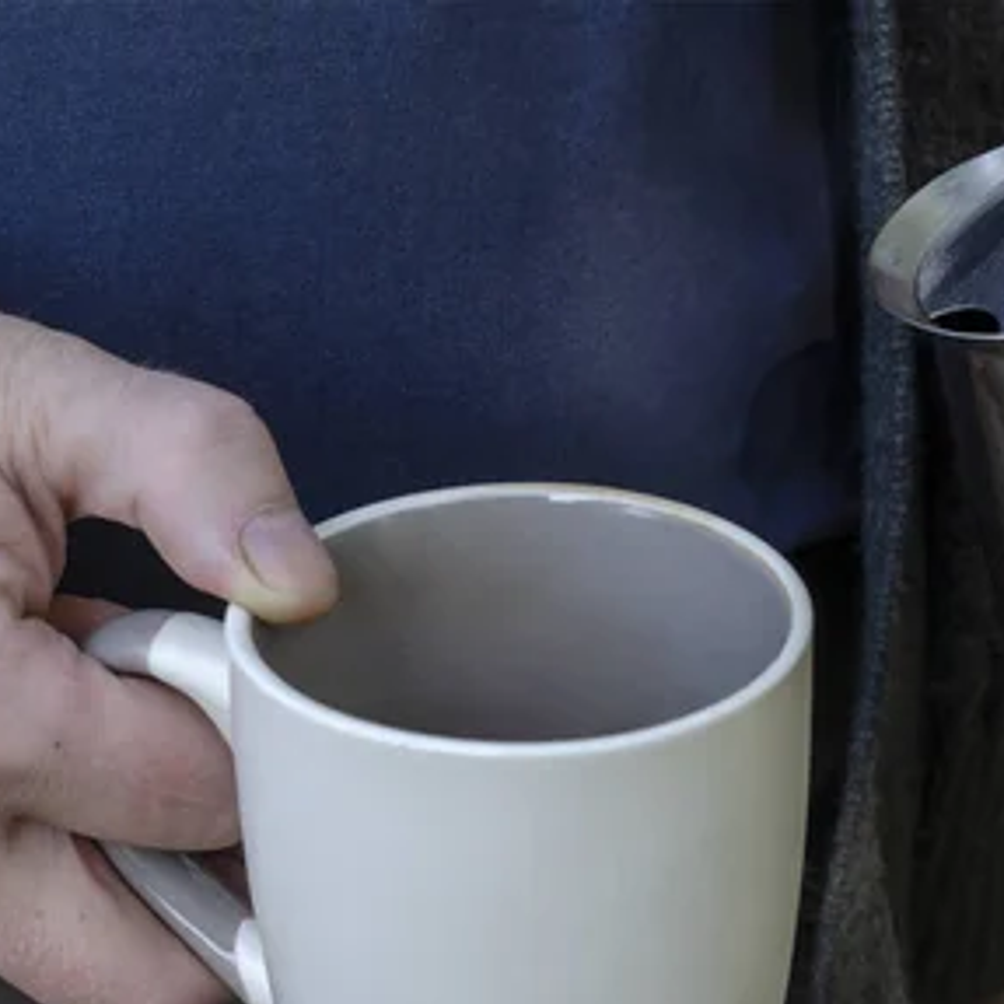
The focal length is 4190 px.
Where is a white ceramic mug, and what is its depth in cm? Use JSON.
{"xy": [508, 865], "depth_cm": 57.2}
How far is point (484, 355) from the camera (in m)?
0.704
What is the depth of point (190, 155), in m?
0.675
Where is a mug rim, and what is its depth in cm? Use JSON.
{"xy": [540, 750], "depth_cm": 56.3}
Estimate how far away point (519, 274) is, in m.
0.702
